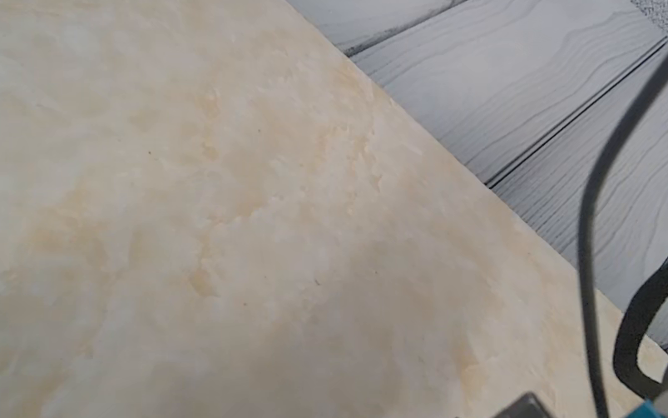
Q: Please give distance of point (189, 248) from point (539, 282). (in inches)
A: Around 14.0 inches, point to point.
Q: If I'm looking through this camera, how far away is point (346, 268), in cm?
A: Somewhere near 40.7 centimeters.
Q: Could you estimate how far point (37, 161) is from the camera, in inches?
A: Approximately 13.1 inches.
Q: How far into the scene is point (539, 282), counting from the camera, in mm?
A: The depth is 540 millimeters.
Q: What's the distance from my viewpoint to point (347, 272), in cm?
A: Depth: 40.5 centimeters.
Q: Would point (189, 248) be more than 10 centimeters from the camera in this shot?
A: Yep.
